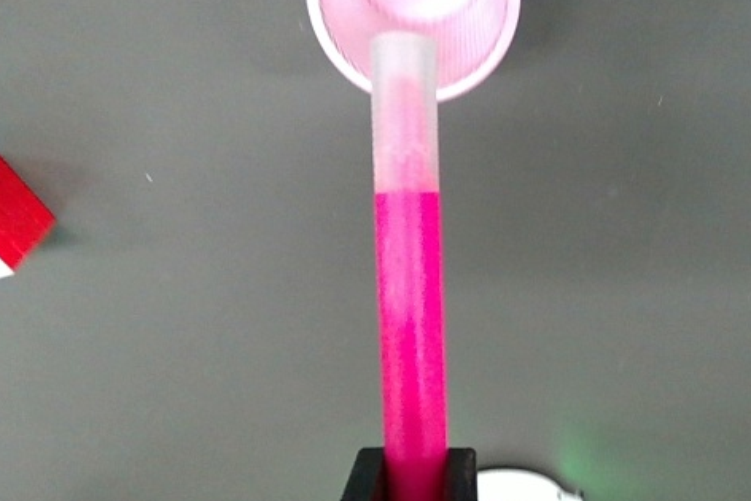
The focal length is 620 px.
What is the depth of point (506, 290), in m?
0.50
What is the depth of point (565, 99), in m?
0.39
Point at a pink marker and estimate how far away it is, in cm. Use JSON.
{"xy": [404, 64], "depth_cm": 14.1}
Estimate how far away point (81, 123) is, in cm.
39.6
